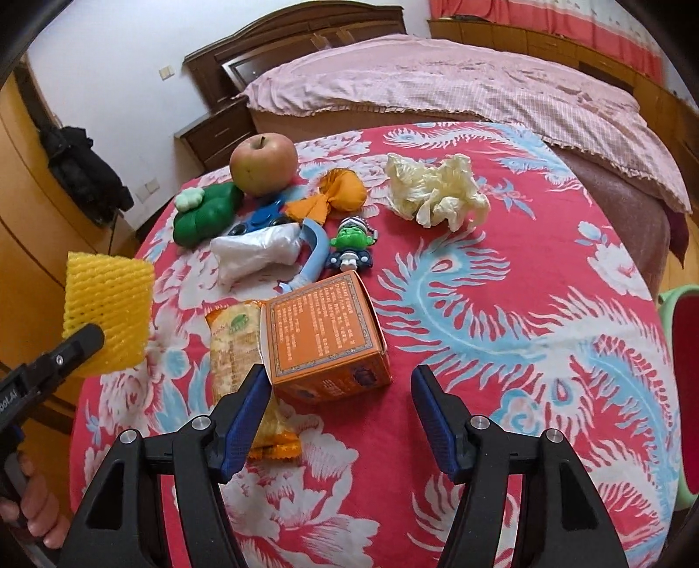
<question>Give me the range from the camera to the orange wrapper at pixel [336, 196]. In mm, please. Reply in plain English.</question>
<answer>The z-distance from the camera to the orange wrapper at pixel [336, 196] is 203mm.</answer>
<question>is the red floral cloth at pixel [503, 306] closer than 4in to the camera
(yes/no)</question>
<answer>No</answer>
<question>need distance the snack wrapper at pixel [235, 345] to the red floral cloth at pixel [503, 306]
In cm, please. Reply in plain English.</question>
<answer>The 3D distance between the snack wrapper at pixel [235, 345] and the red floral cloth at pixel [503, 306] comes to 15.8cm.</answer>
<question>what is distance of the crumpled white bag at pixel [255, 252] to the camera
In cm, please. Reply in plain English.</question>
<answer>The crumpled white bag at pixel [255, 252] has a depth from the camera of 18.4cm.</answer>
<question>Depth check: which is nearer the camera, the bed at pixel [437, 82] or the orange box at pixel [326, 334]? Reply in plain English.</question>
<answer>Between the bed at pixel [437, 82] and the orange box at pixel [326, 334], the one more in the foreground is the orange box.</answer>
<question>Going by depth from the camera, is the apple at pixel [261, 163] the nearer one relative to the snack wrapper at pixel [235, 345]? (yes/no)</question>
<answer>No</answer>
